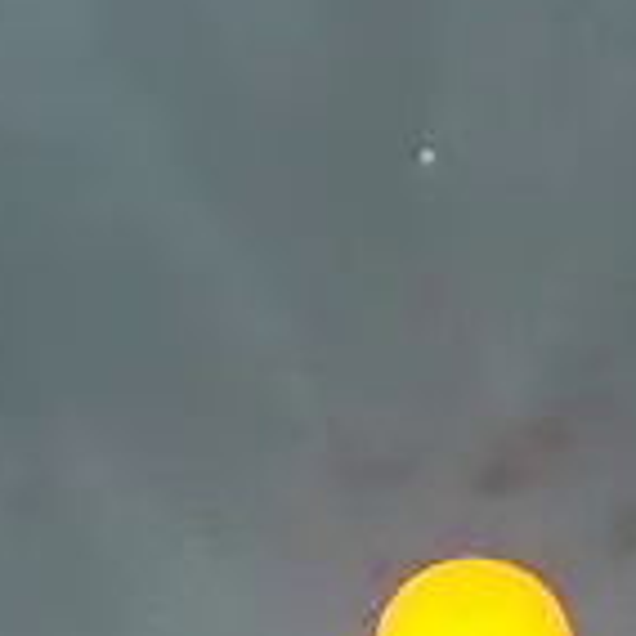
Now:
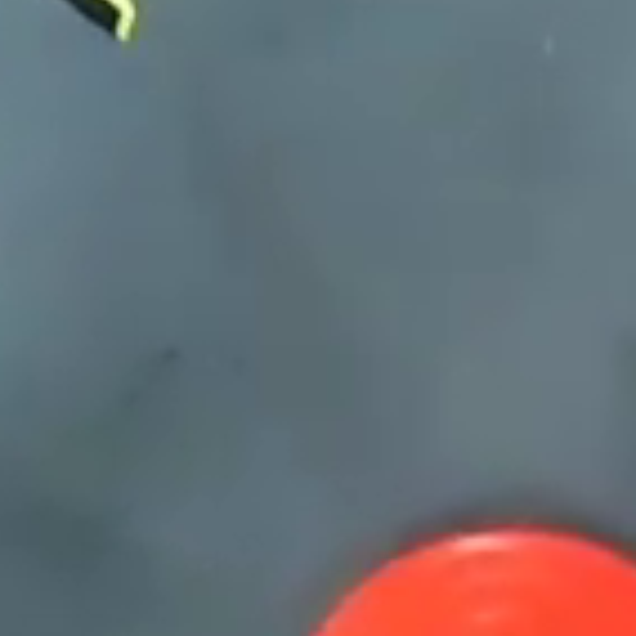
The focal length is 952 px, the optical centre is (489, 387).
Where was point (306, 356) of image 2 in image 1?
out of view
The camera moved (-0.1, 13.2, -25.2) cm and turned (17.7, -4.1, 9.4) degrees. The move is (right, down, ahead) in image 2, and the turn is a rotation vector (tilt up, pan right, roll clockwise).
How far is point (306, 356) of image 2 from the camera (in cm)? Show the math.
Match in image 1: out of view, so can't triangulate
Depth by eye ≈ 40.8 cm
